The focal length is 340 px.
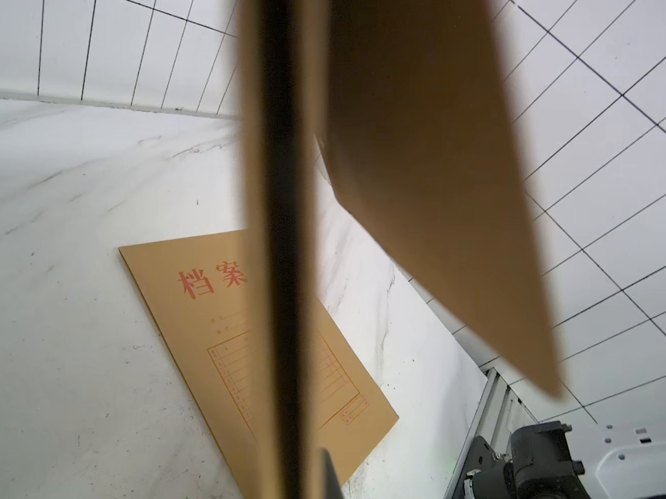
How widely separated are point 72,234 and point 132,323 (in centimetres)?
11.5

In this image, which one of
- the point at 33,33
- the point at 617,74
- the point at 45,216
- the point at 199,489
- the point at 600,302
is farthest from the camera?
the point at 600,302

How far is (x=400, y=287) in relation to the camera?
711mm

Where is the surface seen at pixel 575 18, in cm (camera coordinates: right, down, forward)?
(35.2, -31.9, 56.9)

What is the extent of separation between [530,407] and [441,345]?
0.226 meters

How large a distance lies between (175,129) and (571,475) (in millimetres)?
688

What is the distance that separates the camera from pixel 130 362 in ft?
0.986

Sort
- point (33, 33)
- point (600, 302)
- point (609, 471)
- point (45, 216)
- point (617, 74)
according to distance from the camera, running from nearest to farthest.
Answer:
point (45, 216) < point (609, 471) < point (33, 33) < point (617, 74) < point (600, 302)

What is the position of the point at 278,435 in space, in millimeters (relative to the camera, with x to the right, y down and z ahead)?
(-12, 39, 74)

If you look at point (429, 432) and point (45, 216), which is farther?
point (429, 432)

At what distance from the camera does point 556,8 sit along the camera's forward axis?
0.578 m

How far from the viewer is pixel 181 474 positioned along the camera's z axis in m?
0.273

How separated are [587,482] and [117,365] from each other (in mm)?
491

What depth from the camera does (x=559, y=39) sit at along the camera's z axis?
22.94 inches

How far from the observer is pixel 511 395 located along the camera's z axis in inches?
27.99

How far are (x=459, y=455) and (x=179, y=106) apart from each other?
28.37 inches

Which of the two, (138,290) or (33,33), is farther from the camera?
(33,33)

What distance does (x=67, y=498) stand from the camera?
0.716 feet

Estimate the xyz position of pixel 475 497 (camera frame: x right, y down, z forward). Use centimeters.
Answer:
(18.0, 30.0, 44.8)

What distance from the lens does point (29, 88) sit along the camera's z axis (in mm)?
438

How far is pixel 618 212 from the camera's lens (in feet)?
1.921

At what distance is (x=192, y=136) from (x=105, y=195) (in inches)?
8.95

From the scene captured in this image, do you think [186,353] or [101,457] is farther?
[186,353]
